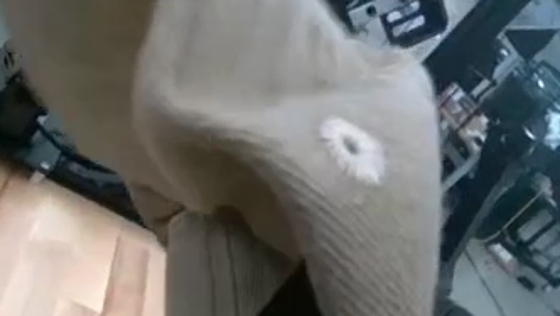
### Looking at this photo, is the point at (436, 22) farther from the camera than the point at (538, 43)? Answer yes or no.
No.

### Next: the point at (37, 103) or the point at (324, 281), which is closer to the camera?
The point at (324, 281).

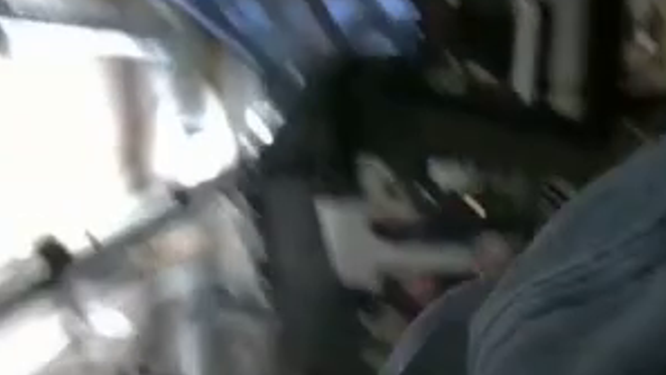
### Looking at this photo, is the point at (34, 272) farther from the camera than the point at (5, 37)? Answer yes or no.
No.

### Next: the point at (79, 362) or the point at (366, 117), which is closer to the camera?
The point at (366, 117).

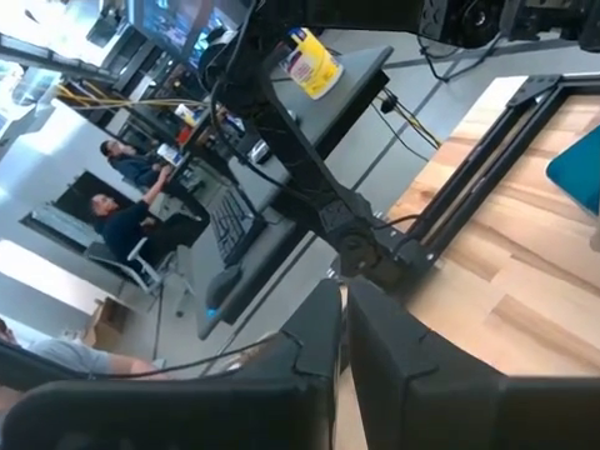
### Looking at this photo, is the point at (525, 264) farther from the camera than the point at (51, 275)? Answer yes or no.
No.

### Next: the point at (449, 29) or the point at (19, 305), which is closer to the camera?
The point at (449, 29).

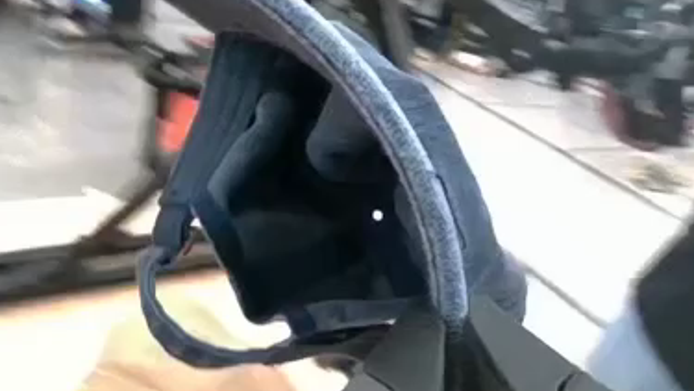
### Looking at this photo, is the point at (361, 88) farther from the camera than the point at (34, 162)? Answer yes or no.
No.

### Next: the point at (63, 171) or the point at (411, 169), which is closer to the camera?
The point at (411, 169).

